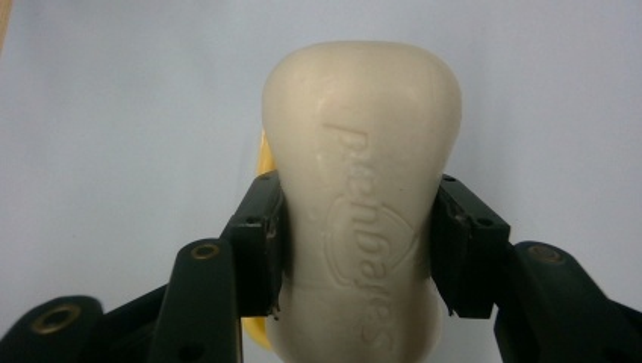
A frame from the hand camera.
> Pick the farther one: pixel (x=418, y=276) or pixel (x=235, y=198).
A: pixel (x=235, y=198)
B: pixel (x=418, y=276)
A
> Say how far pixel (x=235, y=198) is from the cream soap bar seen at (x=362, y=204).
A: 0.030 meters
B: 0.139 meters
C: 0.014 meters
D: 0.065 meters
B
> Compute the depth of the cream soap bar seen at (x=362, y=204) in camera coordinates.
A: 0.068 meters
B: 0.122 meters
A
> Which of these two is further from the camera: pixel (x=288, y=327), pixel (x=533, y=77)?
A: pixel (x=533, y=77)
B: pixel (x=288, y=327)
A
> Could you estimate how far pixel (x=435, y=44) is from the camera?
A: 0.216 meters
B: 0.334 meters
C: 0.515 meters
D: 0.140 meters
A
